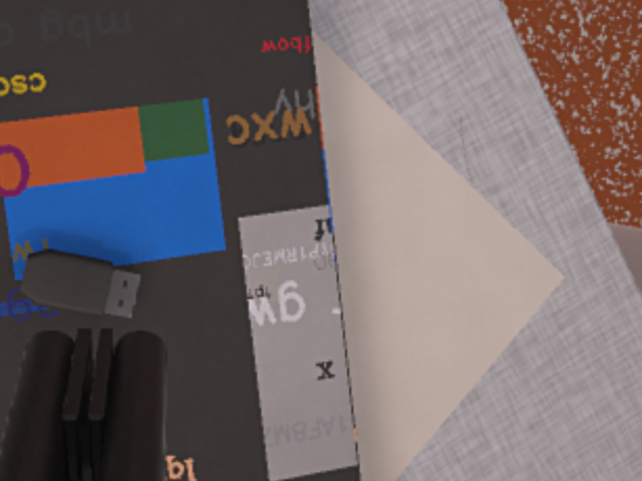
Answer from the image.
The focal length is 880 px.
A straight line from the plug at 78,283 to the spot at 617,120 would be 97.8 centimeters long.
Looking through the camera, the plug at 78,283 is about 26.7 centimeters away.
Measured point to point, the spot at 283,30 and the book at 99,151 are 7.2 centimeters apart.
